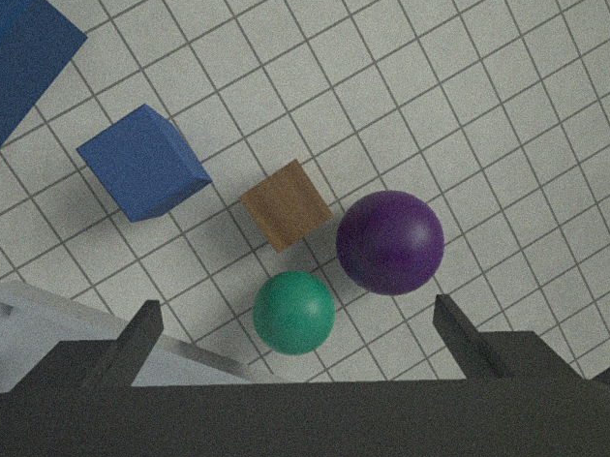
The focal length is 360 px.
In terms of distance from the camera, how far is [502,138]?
19.0 centimetres

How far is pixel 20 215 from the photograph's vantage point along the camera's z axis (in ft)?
0.549

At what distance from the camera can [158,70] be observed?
16.8cm

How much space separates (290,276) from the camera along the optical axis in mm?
158

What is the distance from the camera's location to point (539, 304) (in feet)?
0.663

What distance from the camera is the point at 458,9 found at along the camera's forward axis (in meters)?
0.181

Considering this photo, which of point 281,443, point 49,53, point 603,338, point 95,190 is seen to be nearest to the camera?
point 281,443

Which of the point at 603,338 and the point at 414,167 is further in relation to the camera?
the point at 603,338

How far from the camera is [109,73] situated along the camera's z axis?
0.543 ft

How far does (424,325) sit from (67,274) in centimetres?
18.5

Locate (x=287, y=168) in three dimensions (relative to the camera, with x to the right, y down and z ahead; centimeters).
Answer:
(-0.8, -2.5, 15.0)

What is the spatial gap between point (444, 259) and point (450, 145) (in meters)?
0.061

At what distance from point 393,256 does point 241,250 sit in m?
0.078

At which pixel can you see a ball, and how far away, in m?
[390, 242], 0.140 m

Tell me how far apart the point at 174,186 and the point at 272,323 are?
68 mm

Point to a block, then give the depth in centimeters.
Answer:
[286, 205], 15.1 centimeters

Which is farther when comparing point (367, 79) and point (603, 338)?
point (603, 338)

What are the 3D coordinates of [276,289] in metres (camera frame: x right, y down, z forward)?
(-0.012, 0.026, 0.154)

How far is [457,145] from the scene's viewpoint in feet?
0.616
